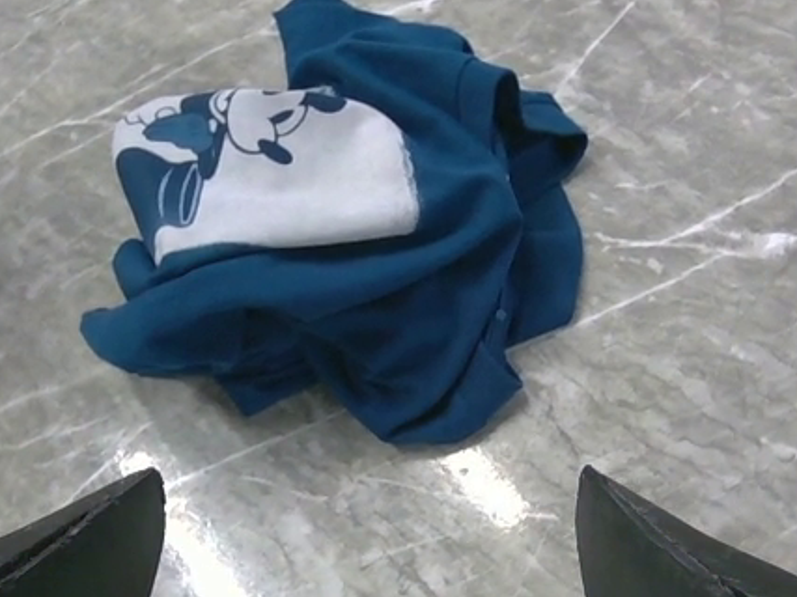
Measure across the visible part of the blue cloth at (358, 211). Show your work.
True size ≈ 21.9 cm
Edge pixels: (116, 164), (582, 256)
Size in pixels = √((582 − 116)² + (256 − 164)²) = 475 px
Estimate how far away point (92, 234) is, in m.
0.450
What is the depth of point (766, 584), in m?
0.088
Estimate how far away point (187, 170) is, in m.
0.312
